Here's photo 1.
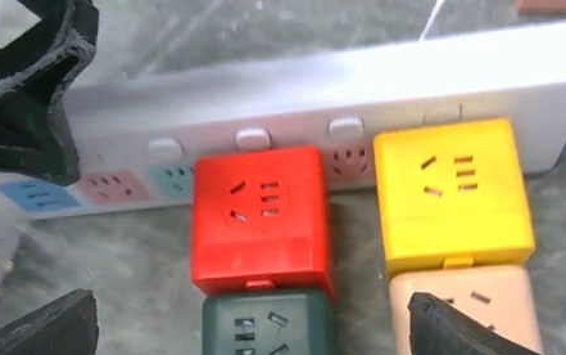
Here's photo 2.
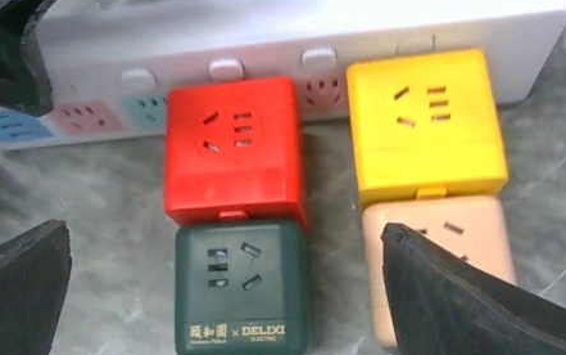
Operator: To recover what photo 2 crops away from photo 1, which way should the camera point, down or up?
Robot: up
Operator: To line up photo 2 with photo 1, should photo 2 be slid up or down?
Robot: down
